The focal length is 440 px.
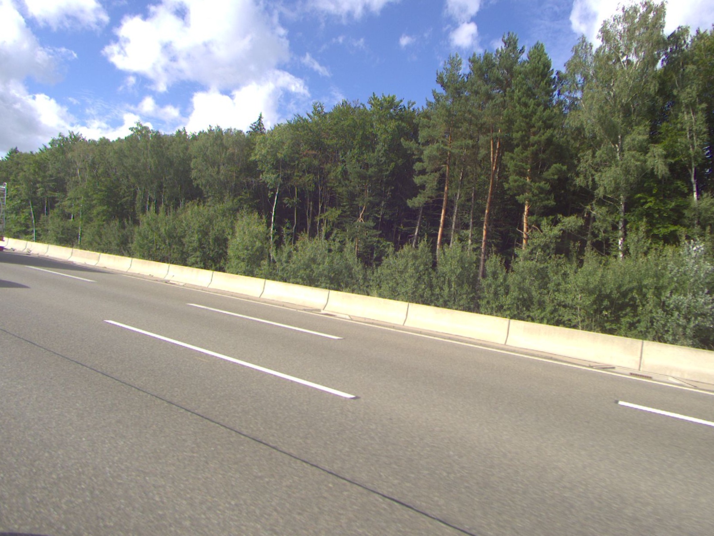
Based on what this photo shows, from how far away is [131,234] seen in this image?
5882cm

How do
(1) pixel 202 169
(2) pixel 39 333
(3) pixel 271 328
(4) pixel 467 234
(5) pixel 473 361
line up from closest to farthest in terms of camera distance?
(2) pixel 39 333, (5) pixel 473 361, (3) pixel 271 328, (4) pixel 467 234, (1) pixel 202 169

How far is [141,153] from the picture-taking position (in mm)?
62169

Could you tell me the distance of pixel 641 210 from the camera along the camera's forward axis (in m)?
30.0

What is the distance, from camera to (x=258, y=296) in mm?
19115

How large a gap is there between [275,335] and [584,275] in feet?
70.3

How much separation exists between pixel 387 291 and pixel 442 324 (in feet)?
62.3

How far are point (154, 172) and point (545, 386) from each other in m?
61.2

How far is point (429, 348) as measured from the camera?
1075 cm

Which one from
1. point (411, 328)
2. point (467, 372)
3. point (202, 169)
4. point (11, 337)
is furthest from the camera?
point (202, 169)

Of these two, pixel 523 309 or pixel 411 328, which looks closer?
pixel 411 328

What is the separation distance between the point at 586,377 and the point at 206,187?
55.1 meters

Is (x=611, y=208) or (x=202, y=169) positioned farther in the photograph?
(x=202, y=169)

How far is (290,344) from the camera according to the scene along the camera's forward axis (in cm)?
880

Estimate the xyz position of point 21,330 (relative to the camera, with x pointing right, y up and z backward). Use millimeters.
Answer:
(-5199, -941, -7182)

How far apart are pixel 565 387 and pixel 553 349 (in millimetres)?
4617

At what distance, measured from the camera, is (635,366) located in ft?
36.0

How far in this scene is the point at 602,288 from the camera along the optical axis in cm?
2632

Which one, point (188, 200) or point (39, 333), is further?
point (188, 200)

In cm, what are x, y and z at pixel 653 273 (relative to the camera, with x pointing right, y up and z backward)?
(1653, -29, -2353)

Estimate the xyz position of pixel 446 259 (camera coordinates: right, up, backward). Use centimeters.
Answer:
(643, 57, -3109)

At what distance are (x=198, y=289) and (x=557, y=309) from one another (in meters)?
21.4

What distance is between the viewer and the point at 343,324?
13.8 metres
